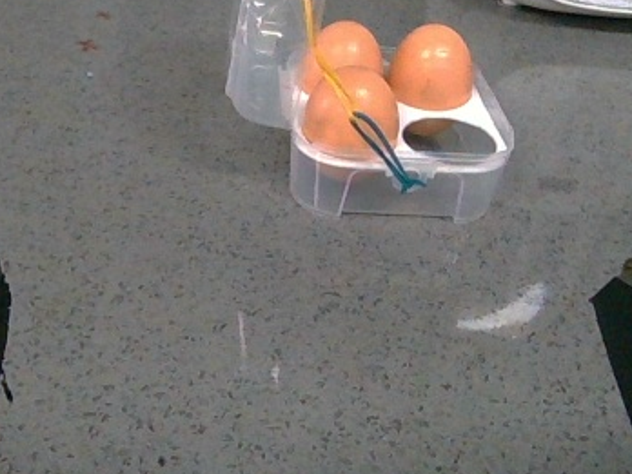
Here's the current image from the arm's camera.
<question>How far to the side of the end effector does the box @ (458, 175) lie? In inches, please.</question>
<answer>3.4 inches to the right</answer>
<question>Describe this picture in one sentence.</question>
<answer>A clear plastic egg carrier with its lid open sits on a speckled grey surface, holding three brown eggs and one empty slot, with a yellow and teal cord at the front.</answer>
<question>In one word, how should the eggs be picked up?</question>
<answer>Gently</answer>
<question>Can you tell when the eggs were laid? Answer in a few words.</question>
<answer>No, the photo can't show that.</answer>
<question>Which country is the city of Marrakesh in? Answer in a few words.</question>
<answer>It is in Morocco.</answer>
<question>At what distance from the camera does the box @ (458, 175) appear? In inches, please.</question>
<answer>12.4 inches</answer>
